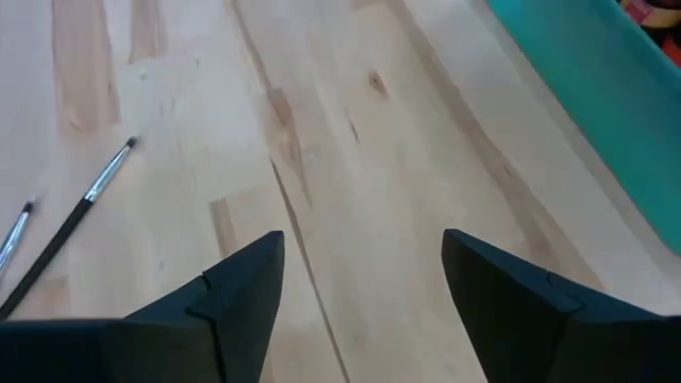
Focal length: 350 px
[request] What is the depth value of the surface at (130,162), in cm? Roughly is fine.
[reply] roughly 22 cm
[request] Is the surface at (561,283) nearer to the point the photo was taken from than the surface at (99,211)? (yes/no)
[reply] yes
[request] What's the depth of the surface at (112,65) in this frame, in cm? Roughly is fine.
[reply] roughly 25 cm
